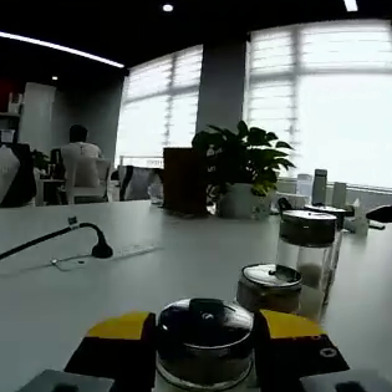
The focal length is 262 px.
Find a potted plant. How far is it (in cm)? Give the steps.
Location: (240, 170)
Endpoints: (207, 175), (290, 162)
Apparent size = √((290 − 207)² + (175 − 162)²) = 84 px
True size ≈ 32.0 cm
Distance = focal length × true size ÷ apparent size = 262 × 32.0 ÷ 84 = 99.8 cm
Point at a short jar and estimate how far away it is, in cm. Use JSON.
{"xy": [270, 286], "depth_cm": 15.1}
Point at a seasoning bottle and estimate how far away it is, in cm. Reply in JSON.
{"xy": [204, 382], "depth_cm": 9.1}
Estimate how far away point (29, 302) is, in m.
0.225
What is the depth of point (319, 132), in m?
2.331
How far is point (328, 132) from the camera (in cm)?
228.0
